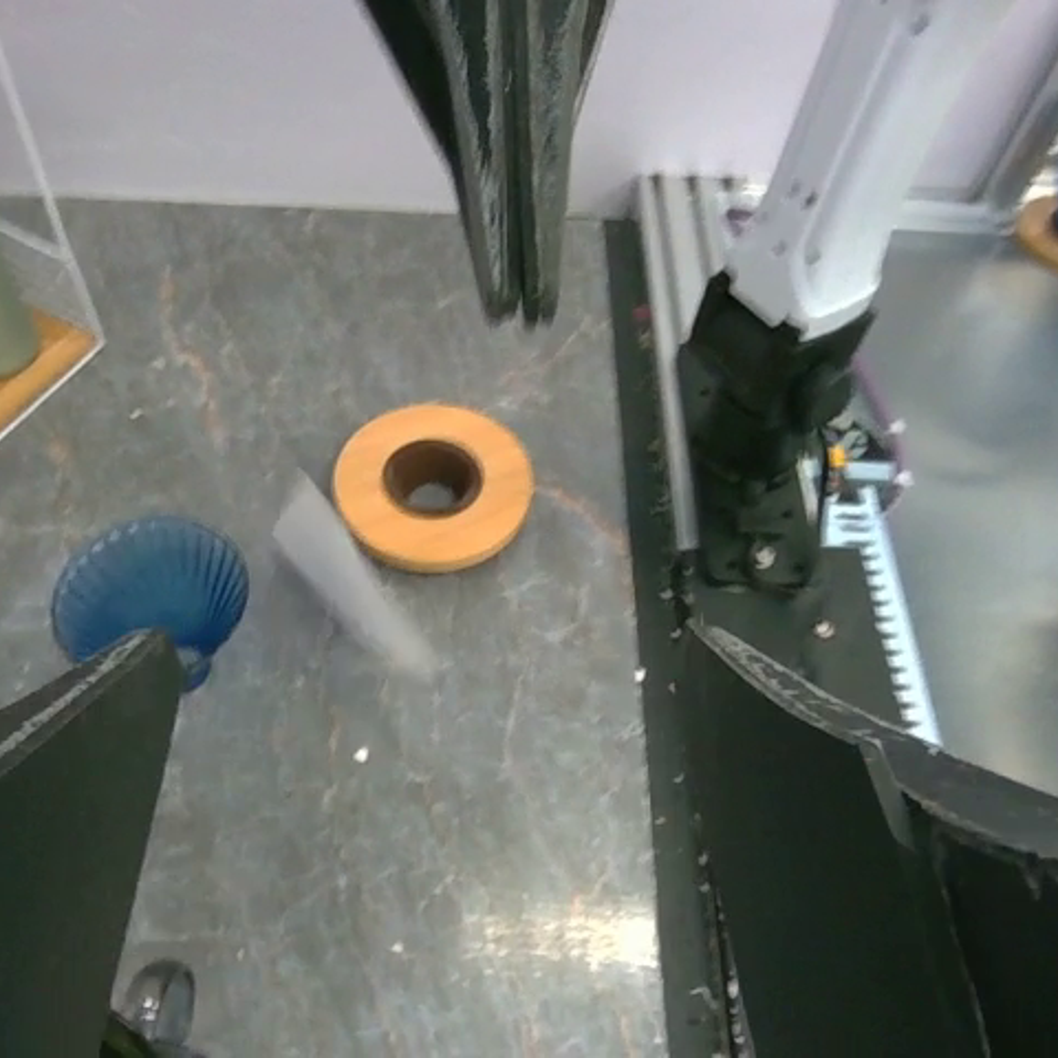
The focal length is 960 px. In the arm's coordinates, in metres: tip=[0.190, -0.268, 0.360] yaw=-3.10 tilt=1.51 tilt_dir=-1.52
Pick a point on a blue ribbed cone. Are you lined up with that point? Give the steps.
Blue ribbed cone: pixel (157, 574)
Going straight down, the gripper lands at: (449, 1025)
Error right in the picture ~ -0.151 m
Error up in the picture ~ 0.204 m
Picture right, in the arm's axes = (cos(yaw), sin(yaw)) = (cos(-3.10), sin(-3.10)) = (-0.999, -0.042)
Picture up, in the arm's axes = (-sin(yaw), cos(yaw)) = (0.042, -0.999)
Move = error right * picture right + error up * picture up = -0.151 * (-0.999, -0.042) + 0.204 * (0.042, -0.999) = (0.159, -0.197) m
Target = tip + move = (0.190, -0.268) + (0.159, -0.197) = (0.349, -0.465) m
Distance to move = sqrt(0.159**2 + (-0.197)**2) = 0.253 m
Lined up (within 0.02 m)? 0.253 >= 0.02, so no
